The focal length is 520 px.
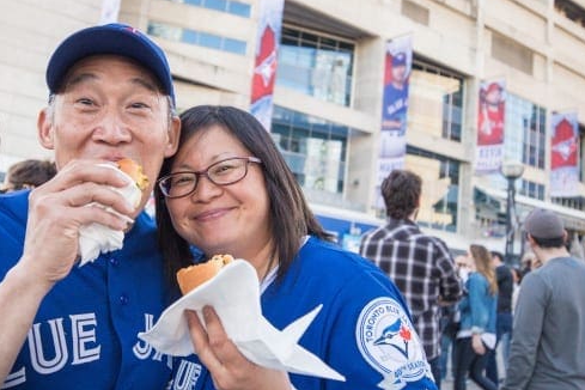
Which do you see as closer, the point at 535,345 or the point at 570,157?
the point at 535,345

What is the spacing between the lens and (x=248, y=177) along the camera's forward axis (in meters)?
1.71

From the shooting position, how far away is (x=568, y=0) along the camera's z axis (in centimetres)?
5030

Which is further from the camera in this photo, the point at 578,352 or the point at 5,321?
the point at 578,352

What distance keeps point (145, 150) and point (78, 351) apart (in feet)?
1.91

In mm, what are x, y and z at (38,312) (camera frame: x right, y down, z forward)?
(-649, 303, 1235)

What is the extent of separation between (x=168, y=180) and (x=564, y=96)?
51718 millimetres

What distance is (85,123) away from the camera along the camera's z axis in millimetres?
1412

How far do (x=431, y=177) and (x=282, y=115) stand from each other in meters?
11.5

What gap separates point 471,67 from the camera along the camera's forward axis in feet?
129

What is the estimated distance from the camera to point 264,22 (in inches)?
1093

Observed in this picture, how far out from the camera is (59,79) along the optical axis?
1.49 m

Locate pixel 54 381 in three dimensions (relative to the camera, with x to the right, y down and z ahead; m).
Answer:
(-0.58, 0.45, 1.18)

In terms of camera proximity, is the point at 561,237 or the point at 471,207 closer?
the point at 561,237

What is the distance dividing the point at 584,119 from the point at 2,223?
5400 centimetres

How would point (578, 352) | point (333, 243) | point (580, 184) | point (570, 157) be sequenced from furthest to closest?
1. point (580, 184)
2. point (570, 157)
3. point (578, 352)
4. point (333, 243)

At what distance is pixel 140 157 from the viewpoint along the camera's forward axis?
147 cm

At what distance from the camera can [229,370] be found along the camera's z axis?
114 cm

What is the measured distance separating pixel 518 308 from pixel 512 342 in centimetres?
27

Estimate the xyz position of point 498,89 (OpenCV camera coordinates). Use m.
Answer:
(11.11, -6.05, 31.75)

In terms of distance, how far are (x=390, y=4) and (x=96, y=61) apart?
37136mm

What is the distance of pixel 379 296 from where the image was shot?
1521mm

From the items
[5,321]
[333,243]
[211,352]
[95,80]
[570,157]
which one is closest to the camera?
[5,321]
